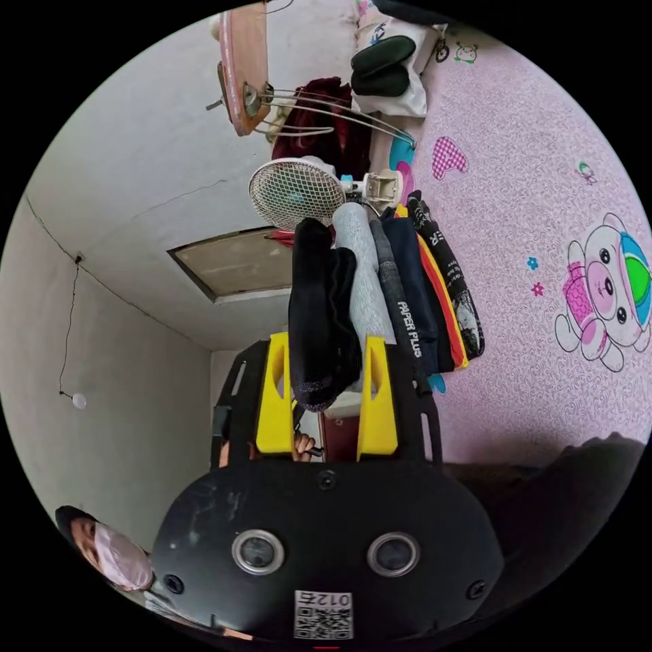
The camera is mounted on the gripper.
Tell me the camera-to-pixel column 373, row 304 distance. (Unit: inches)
9.5
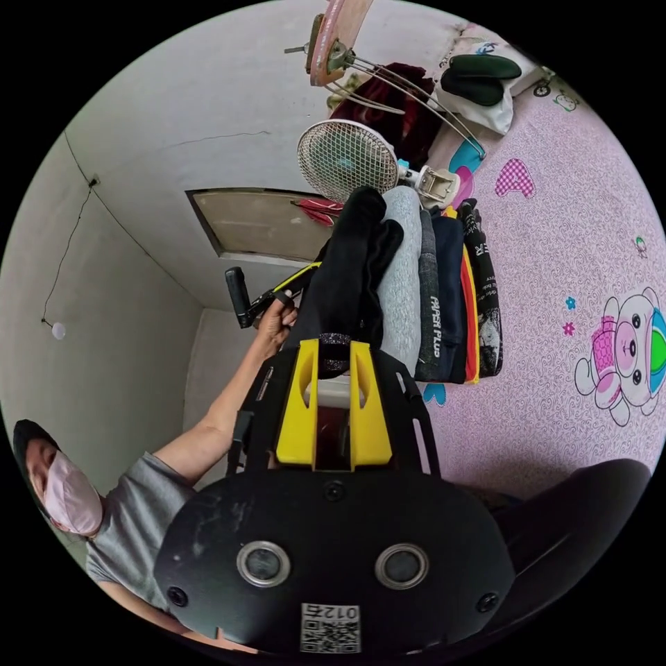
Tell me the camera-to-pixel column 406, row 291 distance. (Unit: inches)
8.7
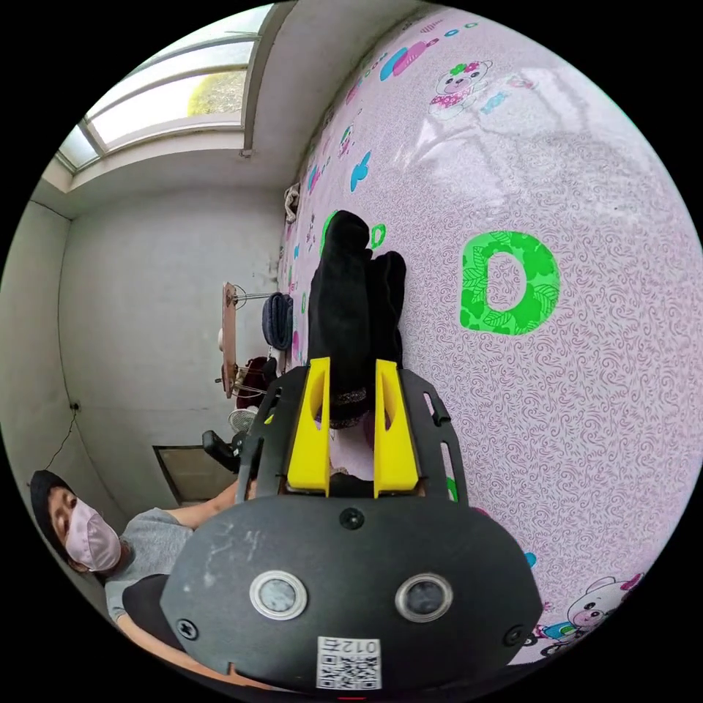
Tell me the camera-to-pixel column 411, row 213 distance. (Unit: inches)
12.2
